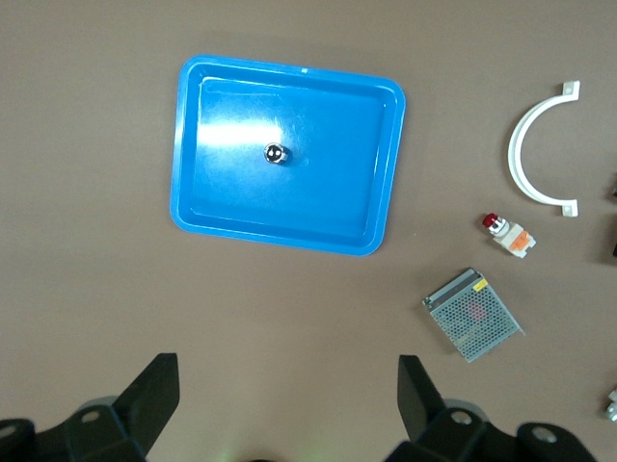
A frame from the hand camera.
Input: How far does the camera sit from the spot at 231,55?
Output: ~22.2 inches.
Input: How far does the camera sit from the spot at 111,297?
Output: ~25.1 inches.
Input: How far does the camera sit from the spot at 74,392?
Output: ~26.4 inches.
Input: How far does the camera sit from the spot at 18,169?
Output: ~23.8 inches.
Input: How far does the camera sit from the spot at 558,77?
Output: ~21.8 inches.
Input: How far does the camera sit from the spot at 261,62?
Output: ~21.2 inches.
